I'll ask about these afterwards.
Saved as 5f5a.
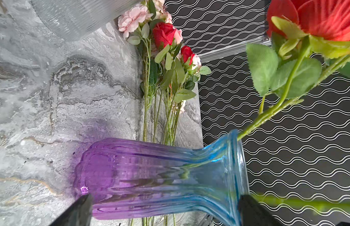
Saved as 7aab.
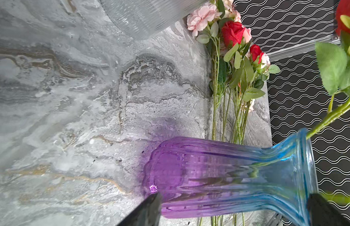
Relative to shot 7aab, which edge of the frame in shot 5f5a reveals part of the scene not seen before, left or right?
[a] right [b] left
a
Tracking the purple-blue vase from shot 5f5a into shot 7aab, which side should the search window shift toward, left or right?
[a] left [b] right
b
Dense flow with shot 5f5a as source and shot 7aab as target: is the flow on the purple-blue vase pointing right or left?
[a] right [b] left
a
